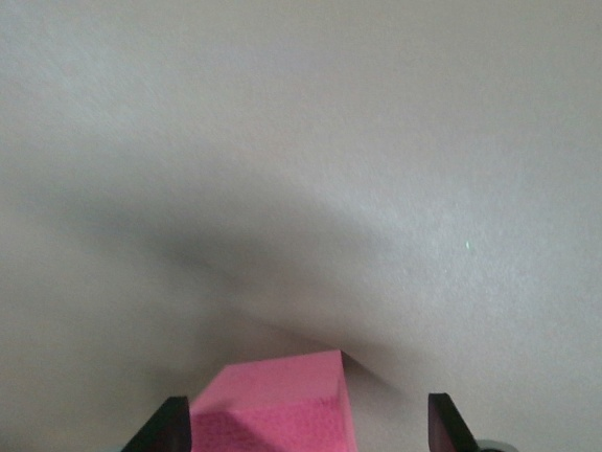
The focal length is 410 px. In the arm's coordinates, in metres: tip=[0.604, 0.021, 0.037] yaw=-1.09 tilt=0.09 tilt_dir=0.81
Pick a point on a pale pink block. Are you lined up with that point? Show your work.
Pale pink block: at (273, 421)
Spot straight below the gripper: (310, 400)
Gap right in the image ≈ -0.013 m
Gap up in the image ≈ 0.000 m
Image right, in the arm's axes = (cos(yaw), sin(yaw)) = (cos(-1.09), sin(-1.09)) = (0.462, -0.887)
Image up, in the arm's axes = (-sin(yaw), cos(yaw)) = (0.887, 0.462)
Move = gap right * image right + gap up * image up = -0.013 * (0.462, -0.887) + 0.000 * (0.887, 0.462) = (-0.006, 0.012) m
New position = tip + move = (0.604, 0.021) + (-0.006, 0.012) = (0.598, 0.033) m
Length of the move = sqrt((-0.006)^2 + 0.012^2) = 0.013 m
Lined up (within 0.02 m)? 0.013 < 0.02, so yes
